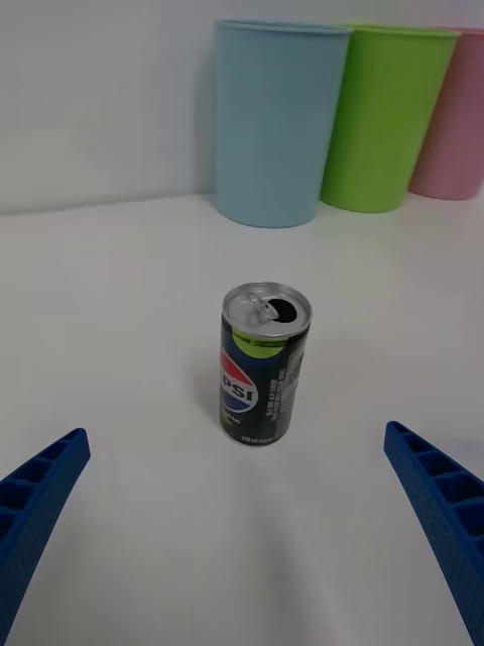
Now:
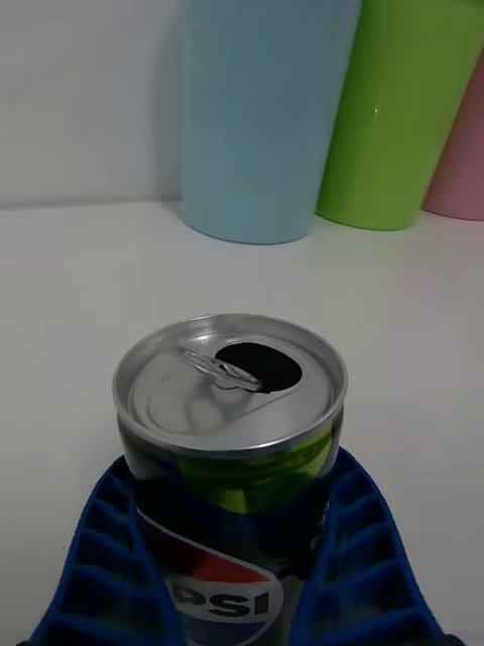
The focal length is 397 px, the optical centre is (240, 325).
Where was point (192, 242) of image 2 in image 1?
[225, 227]
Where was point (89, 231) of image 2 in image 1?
[150, 221]
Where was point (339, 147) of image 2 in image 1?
[337, 148]
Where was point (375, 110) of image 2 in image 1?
[363, 119]
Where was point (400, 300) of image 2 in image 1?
[376, 265]
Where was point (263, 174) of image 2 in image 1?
[277, 175]
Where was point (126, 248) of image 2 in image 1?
[179, 233]
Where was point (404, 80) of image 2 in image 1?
[385, 97]
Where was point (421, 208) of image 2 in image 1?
[408, 190]
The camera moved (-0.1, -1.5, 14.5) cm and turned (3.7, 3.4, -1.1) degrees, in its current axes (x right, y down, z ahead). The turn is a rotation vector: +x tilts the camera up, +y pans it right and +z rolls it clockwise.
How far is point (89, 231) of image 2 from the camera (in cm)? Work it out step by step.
In image 1: (150, 221)
Lens distortion: small
With the camera's turn undone = (150, 221) rotated by (-3.7, -3.4, 1.1) degrees = (128, 245)
Shift in x = 128 - 89 = 39 px
Pixels from centre = 128 - 240 = -112 px
Depth = (focal length * move right - pixels from centre * move ahead) / shift = (397 * (-0.1) - (-112) * 14.5) / 39 = (-39.7 - (-1624)) / 39 = 1584.3 / 39 = 40.6 cm
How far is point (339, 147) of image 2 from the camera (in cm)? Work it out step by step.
In image 1: (337, 148)
Lens distortion: small
With the camera's turn undone = (337, 148) rotated by (-3.7, -3.4, 1.1) degrees = (313, 181)
Shift in y = 181 - 147 = 34 px
Pixels from centre = 181 - 325 = -144 px
Depth = (focal length * move down - pixels from centre * move ahead) / shift = (397 * (-1.5) - (-144) * 14.5) / 34 = (-595.5 - (-2088)) / 34 = 1492.5 / 34 = 43.9 cm
